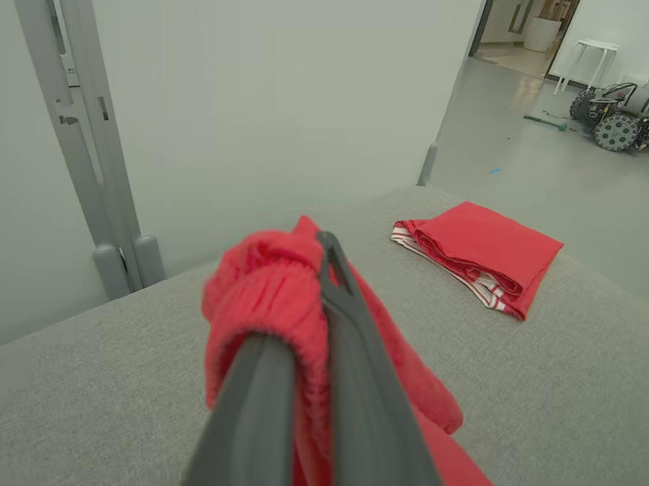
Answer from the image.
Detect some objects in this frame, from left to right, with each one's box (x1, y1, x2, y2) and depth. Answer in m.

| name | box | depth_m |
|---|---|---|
| folded red cloth | [391, 201, 563, 321] | 0.428 |
| white plant pot | [523, 17, 562, 53] | 3.838 |
| white stool | [554, 39, 620, 95] | 2.574 |

